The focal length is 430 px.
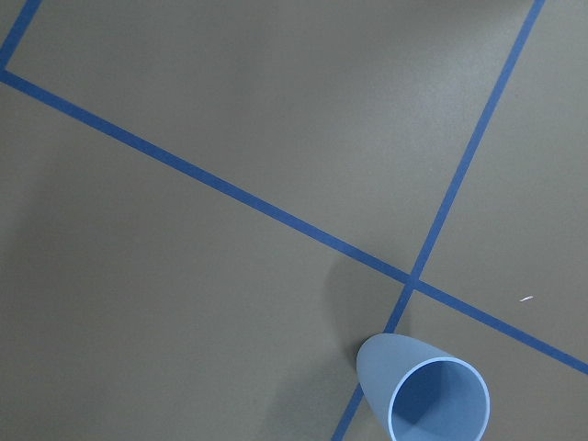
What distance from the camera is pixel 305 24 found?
1.247ft

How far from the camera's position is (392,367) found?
0.318 metres

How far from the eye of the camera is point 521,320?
42.8cm

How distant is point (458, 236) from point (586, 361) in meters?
0.199

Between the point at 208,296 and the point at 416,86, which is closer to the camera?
the point at 208,296

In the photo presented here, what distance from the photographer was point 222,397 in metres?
0.378

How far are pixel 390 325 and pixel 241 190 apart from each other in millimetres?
188

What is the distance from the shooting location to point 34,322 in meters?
0.348

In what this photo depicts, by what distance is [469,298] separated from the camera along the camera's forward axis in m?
0.417

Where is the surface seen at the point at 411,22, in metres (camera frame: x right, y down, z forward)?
(0.109, -0.187, 0.397)

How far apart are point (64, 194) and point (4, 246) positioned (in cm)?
6.3

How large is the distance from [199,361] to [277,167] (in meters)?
0.183

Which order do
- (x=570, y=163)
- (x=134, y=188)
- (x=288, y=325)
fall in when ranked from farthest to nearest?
1. (x=570, y=163)
2. (x=288, y=325)
3. (x=134, y=188)

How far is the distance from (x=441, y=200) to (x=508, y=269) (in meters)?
0.100

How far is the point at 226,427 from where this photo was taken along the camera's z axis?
0.379 m

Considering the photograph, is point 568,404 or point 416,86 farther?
point 568,404

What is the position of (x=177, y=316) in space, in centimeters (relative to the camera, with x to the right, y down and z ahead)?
(-10.0, 8.1, 36.8)

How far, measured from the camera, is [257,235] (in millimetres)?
379

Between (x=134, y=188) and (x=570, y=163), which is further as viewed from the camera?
(x=570, y=163)

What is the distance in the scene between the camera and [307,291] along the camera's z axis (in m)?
0.388

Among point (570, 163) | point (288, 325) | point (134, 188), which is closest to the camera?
point (134, 188)

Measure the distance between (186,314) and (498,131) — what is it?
0.340 metres

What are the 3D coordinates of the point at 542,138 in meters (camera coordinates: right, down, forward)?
(0.248, -0.085, 0.426)
